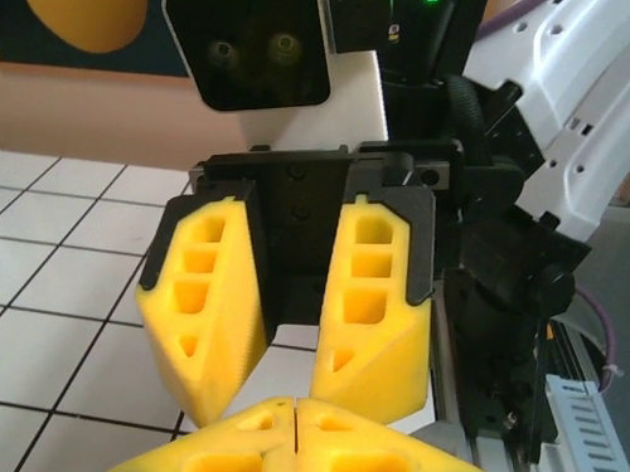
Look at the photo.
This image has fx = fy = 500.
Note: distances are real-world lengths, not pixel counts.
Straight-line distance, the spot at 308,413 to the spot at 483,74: 24.8 centimetres.
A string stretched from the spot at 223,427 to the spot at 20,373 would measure 40.4 centimetres.
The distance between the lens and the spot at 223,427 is 7.7 centimetres.
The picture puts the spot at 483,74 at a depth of 28.0 centimetres.
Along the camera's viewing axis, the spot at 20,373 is 39.8 centimetres out.
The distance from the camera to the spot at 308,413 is 8.3 centimetres.
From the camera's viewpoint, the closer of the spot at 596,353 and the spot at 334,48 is the spot at 334,48.
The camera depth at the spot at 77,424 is 36.5 centimetres.
